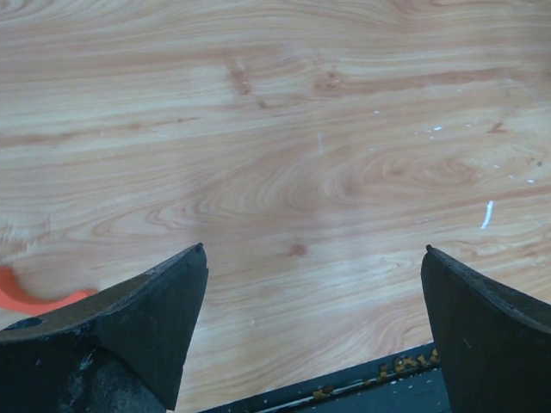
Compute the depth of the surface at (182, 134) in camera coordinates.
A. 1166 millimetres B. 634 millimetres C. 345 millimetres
C. 345 millimetres
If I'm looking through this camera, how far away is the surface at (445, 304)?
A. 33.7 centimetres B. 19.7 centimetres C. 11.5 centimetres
C. 11.5 centimetres
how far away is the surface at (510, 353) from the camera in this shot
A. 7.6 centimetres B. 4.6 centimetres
A. 7.6 centimetres
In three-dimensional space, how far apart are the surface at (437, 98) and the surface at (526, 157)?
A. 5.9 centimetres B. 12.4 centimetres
B. 12.4 centimetres
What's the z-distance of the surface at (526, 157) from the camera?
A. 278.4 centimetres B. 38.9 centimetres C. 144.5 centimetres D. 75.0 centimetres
B. 38.9 centimetres
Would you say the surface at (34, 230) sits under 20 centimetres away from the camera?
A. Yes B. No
B. No
